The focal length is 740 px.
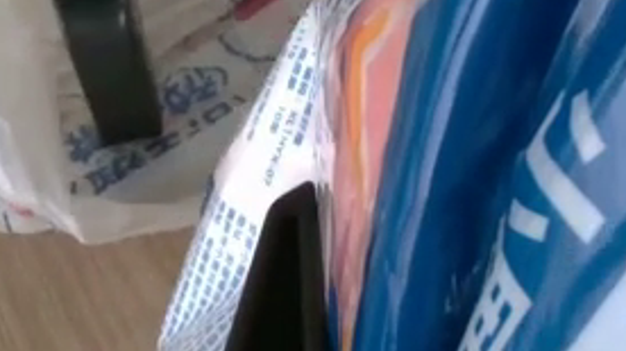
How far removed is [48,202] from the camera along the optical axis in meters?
0.331

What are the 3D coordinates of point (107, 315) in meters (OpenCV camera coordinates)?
(-0.101, 0.069, 0.356)

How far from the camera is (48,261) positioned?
370 mm

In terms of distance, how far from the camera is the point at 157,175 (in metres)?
0.400

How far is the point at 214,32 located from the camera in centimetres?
45.9

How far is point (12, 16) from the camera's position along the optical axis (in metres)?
0.389

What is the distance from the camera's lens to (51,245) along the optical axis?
0.375m

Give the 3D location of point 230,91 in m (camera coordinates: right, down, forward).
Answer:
(-0.048, -0.047, 0.434)

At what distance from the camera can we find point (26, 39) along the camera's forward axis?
38.8 cm

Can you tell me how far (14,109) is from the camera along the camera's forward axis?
1.132 ft

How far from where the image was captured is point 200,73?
443 millimetres
